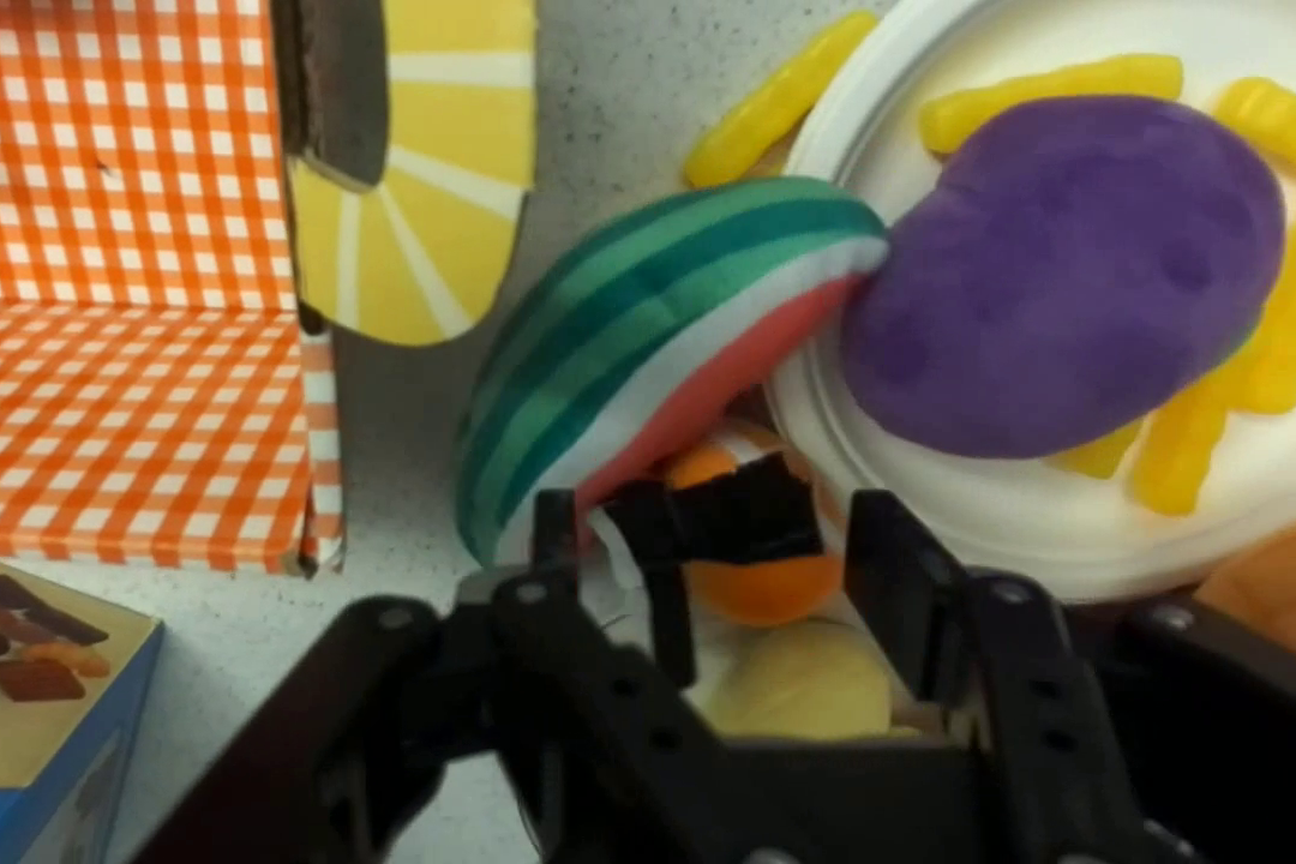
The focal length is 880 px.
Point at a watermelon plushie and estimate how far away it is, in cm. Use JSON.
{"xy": [696, 289], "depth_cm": 17.6}
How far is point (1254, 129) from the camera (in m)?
0.200
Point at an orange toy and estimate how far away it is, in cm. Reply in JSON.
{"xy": [765, 595], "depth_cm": 21.6}
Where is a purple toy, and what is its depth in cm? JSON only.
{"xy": [1074, 283], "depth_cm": 16.8}
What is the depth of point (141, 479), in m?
0.177
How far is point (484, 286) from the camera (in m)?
0.122
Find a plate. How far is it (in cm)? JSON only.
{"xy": [1032, 520], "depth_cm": 24.6}
